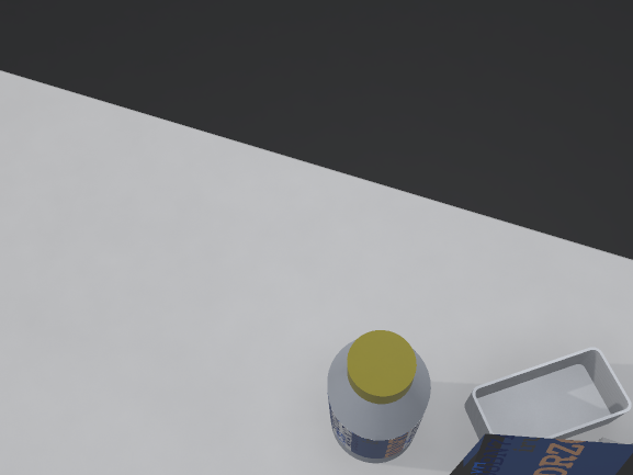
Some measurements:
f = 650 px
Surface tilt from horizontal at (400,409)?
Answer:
61°
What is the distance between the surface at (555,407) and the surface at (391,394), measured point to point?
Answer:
5.8 in
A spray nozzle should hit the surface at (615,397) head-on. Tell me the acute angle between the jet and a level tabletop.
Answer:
0°
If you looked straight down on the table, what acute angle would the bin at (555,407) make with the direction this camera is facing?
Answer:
76°
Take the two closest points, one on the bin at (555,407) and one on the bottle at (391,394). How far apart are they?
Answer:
1.1 in
